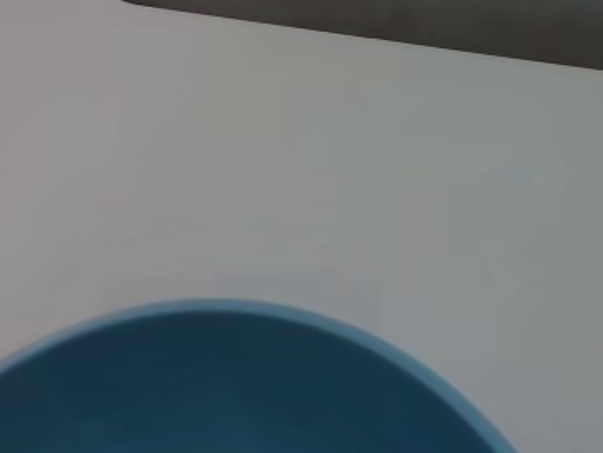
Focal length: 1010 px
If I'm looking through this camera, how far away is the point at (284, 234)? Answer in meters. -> The point at (284, 234) lies at roughly 0.443 m from the camera.
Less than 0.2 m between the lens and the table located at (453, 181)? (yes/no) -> no
